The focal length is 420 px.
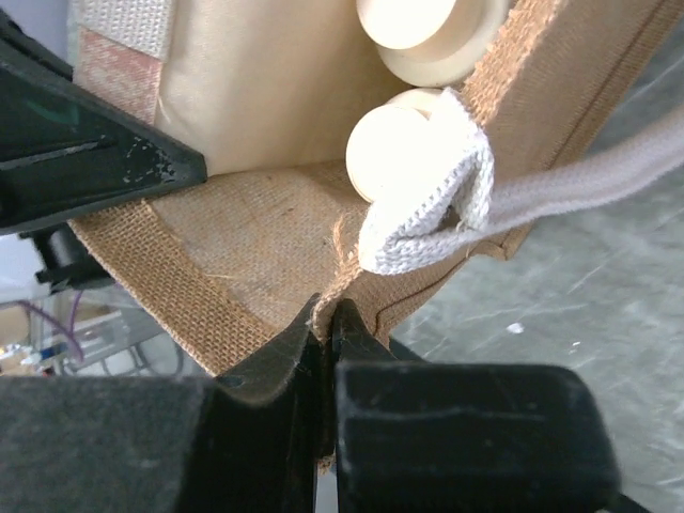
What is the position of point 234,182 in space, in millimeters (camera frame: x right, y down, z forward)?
(-57, -35, 207)

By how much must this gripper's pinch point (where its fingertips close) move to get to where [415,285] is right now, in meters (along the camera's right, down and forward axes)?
(0.030, -0.004, 0.024)

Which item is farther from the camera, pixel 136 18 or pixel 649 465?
pixel 649 465

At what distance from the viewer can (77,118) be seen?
15.3 centimetres

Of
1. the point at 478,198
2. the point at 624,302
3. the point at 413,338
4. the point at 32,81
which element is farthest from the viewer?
the point at 413,338

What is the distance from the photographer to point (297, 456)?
6.8 centimetres

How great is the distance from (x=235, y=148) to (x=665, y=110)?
259mm

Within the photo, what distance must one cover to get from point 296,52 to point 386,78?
0.068m

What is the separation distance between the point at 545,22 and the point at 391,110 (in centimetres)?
8.4

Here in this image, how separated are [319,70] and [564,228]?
209 millimetres

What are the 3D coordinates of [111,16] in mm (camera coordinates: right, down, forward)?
(-85, -85, 148)

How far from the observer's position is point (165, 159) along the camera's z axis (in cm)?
17.0

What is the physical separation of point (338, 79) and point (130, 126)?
0.101m

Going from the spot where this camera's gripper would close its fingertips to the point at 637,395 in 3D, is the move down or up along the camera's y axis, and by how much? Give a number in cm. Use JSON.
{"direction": "down", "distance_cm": 8.6}

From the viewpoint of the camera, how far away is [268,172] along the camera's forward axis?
0.218 metres

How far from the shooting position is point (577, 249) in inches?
11.78

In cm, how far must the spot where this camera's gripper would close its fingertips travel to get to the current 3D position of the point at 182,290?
7.6

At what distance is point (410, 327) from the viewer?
0.385 m

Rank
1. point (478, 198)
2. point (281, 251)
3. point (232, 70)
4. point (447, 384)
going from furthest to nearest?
point (281, 251), point (232, 70), point (478, 198), point (447, 384)

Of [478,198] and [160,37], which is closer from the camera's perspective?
[478,198]

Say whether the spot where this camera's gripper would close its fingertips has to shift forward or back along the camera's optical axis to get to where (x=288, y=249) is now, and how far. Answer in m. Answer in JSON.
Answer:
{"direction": "forward", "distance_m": 0.055}

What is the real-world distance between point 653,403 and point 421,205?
0.303 m

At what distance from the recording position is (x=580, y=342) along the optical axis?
1.022 feet

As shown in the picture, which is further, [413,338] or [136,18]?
[413,338]

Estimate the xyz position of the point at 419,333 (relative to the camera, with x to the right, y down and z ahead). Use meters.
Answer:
(0.063, 0.073, 0.382)

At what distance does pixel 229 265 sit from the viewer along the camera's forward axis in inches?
7.61

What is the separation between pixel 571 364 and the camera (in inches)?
12.53
